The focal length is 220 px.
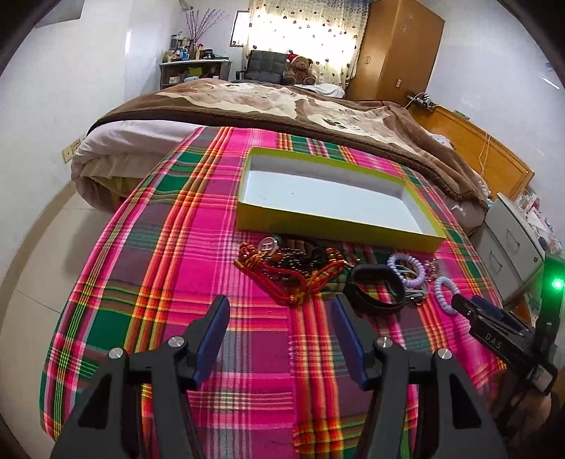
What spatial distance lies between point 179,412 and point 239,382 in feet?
0.31

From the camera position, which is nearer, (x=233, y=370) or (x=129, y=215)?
(x=233, y=370)

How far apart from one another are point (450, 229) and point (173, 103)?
88.6cm

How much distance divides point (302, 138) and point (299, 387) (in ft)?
1.53

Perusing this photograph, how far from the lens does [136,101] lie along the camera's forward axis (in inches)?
21.92

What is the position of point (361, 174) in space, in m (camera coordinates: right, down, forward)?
(0.138, -0.115, 0.332)

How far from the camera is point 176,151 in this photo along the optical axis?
317mm

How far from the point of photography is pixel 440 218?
34.0cm

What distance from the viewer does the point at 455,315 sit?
0.624 feet

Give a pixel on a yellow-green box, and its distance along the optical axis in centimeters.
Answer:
[328,225], 21.6 centimeters

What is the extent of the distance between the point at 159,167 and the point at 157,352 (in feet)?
0.95

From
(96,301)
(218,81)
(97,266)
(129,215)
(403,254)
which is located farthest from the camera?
(218,81)

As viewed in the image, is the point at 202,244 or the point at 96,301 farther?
the point at 202,244

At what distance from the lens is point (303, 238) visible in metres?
0.23

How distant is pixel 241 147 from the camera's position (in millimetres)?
368

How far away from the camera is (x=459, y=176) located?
26.69 inches

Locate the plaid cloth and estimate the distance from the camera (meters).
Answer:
(176, 248), 0.191 meters

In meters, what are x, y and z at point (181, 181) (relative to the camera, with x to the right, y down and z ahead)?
(-0.131, -0.083, 0.263)

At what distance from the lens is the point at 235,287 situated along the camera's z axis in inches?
6.97

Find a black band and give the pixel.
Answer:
(375,288)

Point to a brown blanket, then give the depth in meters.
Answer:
(282,106), 0.926 meters
